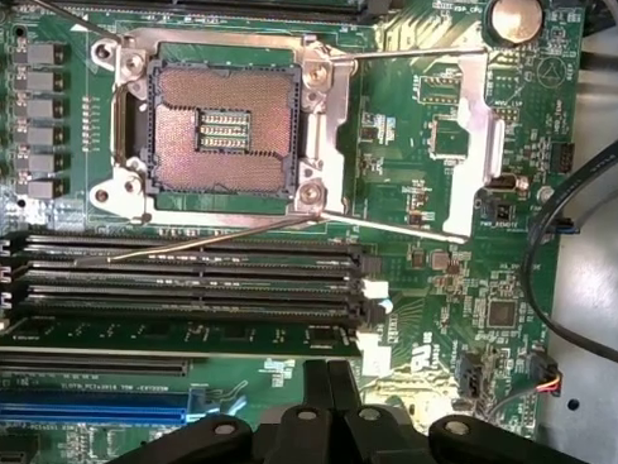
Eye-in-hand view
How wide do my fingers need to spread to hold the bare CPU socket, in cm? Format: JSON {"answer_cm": 5.8}
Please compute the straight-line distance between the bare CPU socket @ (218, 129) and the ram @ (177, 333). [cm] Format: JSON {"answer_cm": 8.0}
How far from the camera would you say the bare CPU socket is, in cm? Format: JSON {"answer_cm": 19.7}
